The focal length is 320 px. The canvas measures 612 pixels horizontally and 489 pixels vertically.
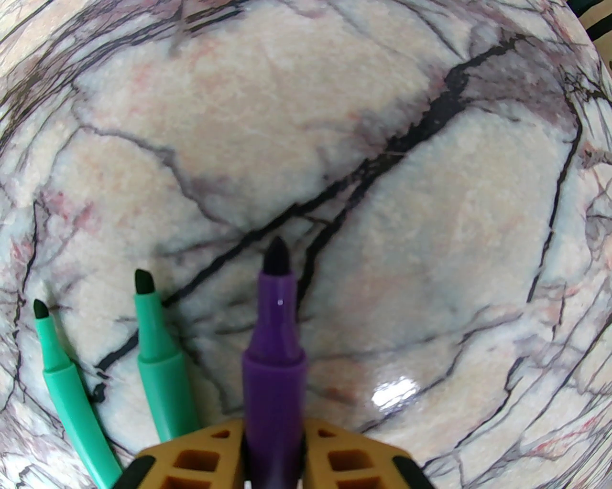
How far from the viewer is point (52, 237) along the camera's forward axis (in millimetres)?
96

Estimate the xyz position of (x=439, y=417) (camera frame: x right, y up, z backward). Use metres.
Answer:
(0.058, -0.061, -0.090)

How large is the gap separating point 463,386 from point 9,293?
0.602ft

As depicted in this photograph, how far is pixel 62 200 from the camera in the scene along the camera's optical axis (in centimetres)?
9.5

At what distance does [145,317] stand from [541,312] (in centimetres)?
13.7

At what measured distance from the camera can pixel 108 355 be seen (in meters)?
0.097

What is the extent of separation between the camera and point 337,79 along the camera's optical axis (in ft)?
0.282

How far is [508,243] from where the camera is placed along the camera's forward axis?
0.085 m

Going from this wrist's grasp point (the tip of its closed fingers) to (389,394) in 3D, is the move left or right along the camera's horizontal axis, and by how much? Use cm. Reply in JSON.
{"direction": "right", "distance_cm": 3.5}

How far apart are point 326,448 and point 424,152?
0.087 metres

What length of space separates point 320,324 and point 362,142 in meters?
0.054

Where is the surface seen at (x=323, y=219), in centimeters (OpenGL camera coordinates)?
(1.3, 0.8, -8.9)

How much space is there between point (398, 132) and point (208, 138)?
5.6 centimetres

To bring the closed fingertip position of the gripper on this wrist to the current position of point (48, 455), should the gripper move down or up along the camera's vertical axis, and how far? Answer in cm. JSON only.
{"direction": "down", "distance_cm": 6.4}

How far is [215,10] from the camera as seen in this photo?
0.087 metres

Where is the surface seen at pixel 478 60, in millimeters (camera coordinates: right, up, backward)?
(73, 67, -81)

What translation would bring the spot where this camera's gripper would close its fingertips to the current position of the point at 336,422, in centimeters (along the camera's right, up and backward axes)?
(1.8, -0.9, -0.3)

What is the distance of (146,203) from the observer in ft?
0.304

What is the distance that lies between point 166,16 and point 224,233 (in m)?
0.085

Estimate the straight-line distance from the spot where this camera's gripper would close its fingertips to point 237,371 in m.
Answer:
0.018

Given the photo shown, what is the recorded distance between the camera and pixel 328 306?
91 mm

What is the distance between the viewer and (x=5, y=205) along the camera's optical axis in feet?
0.321
